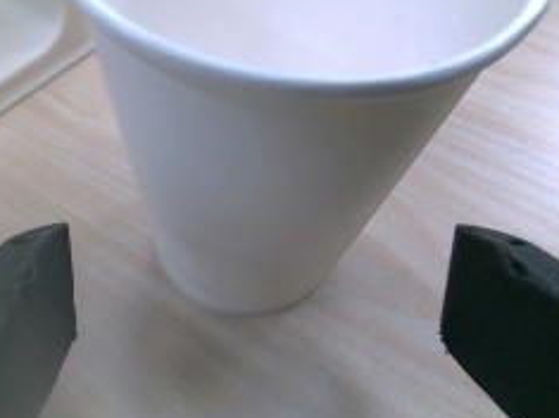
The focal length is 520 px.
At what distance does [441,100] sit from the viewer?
0.257 ft

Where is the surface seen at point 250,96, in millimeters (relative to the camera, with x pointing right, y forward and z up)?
(-4, 67, 15)

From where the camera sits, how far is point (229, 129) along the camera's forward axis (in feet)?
0.244

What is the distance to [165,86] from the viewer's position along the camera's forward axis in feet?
0.232

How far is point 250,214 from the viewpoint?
0.313 ft

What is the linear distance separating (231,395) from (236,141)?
0.078 m

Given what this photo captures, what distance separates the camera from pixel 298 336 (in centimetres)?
14.1

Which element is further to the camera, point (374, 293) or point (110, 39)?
point (374, 293)

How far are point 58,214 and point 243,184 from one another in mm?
88

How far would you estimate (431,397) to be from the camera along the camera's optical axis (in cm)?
13.8

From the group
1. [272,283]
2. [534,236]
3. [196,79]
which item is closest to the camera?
[196,79]

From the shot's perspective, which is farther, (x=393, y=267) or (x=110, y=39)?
(x=393, y=267)

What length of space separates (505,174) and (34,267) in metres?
0.160

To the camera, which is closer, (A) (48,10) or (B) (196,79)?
(B) (196,79)

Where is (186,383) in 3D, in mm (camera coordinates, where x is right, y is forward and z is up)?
(-24, 129, -45)

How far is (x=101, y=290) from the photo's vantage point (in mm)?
139

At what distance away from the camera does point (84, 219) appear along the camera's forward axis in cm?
15.0

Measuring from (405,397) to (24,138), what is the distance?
140 mm

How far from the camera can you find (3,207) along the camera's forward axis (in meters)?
0.148

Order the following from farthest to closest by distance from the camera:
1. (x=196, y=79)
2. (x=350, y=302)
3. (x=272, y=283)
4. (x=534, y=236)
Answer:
(x=534, y=236)
(x=350, y=302)
(x=272, y=283)
(x=196, y=79)

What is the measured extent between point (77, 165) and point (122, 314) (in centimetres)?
5.5

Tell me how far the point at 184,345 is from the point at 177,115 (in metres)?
0.078

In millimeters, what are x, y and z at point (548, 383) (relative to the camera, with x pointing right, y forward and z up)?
(37, 77, -25)
